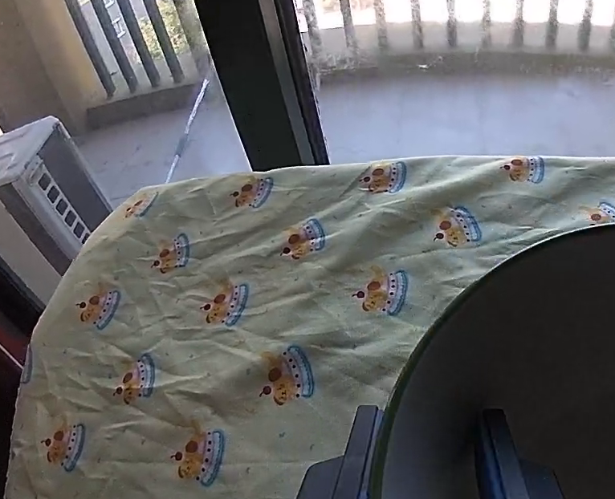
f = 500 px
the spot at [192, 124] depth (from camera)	199 centimetres
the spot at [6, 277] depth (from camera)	103 centimetres
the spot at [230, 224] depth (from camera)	42 centimetres
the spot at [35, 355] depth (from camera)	35 centimetres
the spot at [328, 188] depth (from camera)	41 centimetres
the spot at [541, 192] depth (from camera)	36 centimetres
